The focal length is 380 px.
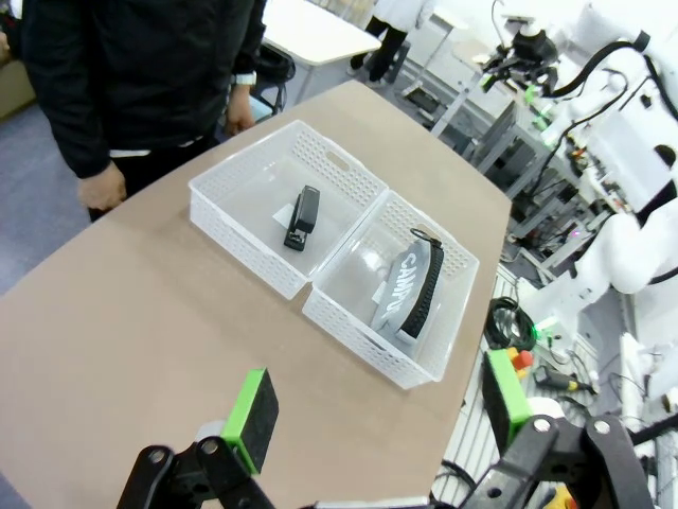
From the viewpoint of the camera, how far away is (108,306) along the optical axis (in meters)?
0.414

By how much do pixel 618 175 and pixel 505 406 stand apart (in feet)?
9.766

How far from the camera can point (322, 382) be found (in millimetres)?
490

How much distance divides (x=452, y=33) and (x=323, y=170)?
10.771 feet

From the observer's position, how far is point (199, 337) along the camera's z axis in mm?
450

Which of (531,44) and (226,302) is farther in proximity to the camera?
(531,44)

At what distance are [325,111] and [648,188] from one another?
261.4 cm

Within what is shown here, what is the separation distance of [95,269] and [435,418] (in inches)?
20.52

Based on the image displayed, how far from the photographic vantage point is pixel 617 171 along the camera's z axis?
2237 mm

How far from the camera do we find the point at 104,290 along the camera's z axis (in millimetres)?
422

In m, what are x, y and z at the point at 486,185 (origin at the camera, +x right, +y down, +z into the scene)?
(0.426, -0.220, 1.049)

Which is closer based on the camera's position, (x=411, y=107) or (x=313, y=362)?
(x=313, y=362)

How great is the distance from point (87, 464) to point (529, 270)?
110.66 inches

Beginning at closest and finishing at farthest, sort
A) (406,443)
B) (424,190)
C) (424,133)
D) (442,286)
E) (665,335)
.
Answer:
(406,443) < (442,286) < (424,190) < (424,133) < (665,335)

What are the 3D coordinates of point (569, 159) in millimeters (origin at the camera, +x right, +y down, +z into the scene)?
(1508, -665, 2161)

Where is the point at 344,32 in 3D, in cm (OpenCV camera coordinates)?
(1.8, -90.4, 134.2)

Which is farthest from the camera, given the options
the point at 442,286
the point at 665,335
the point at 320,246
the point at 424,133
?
the point at 665,335

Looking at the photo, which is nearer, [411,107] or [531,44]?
[531,44]

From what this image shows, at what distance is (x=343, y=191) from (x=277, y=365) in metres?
0.366

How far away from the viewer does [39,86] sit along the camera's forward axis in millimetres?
372

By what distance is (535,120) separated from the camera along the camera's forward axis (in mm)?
2330

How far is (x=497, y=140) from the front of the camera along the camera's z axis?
2.318 metres

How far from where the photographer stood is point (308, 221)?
590 mm
